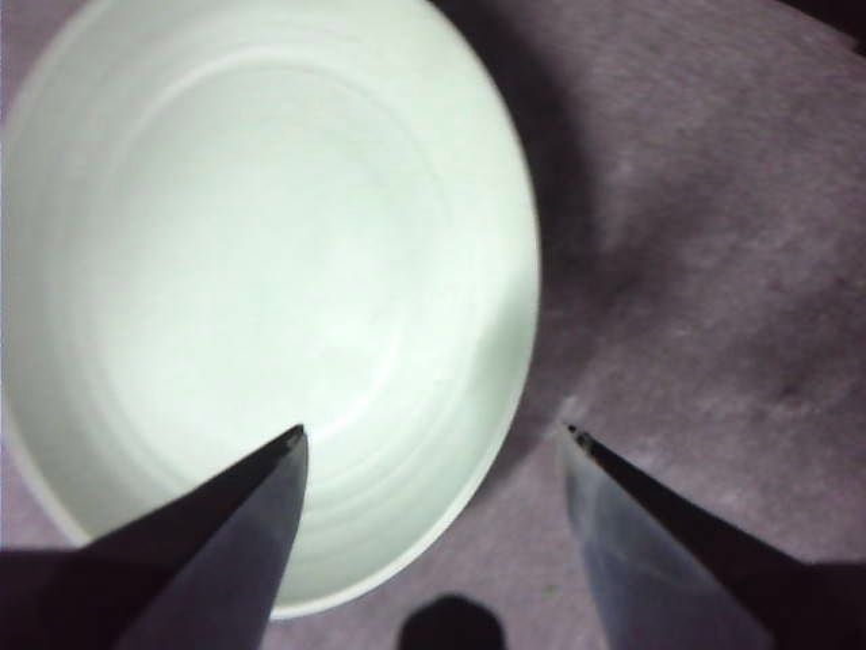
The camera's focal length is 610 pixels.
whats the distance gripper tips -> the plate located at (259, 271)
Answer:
0.103 m
